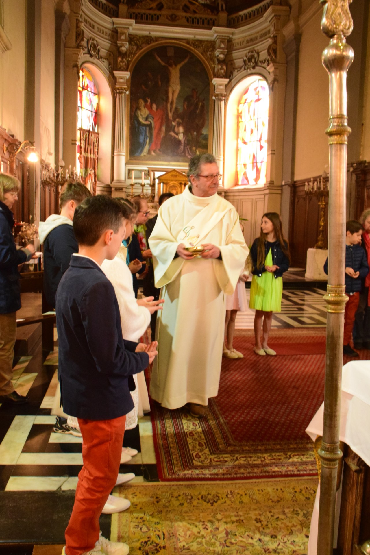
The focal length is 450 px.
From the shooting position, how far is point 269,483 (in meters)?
2.37

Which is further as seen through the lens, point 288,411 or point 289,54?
point 289,54

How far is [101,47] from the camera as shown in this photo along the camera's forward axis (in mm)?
14484

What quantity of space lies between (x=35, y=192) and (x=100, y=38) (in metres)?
8.44

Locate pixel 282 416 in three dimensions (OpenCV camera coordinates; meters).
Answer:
(0.71, 1.01, 3.26)

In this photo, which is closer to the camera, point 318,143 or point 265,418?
point 265,418

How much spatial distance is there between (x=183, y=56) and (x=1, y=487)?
1579 centimetres

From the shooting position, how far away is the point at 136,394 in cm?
245

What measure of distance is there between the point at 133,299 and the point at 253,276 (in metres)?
2.86

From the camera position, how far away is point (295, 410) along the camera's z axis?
3367 mm

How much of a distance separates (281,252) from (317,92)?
8974mm

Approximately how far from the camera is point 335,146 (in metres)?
1.26

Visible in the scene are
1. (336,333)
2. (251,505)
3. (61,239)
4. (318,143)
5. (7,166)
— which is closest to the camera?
(336,333)

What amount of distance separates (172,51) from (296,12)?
172 inches

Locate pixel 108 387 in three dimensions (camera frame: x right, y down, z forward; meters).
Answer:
(-0.28, 0.40, 1.63)

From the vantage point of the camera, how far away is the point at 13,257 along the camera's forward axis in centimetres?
307

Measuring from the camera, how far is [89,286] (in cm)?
151

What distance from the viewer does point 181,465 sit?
2543mm

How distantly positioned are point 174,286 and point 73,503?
5.11ft

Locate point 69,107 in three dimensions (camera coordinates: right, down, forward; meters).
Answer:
(-3.29, -4.85, 12.79)

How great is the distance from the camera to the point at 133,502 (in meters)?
2.17

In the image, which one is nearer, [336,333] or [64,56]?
[336,333]

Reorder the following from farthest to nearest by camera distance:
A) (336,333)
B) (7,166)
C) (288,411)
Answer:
(7,166) → (288,411) → (336,333)
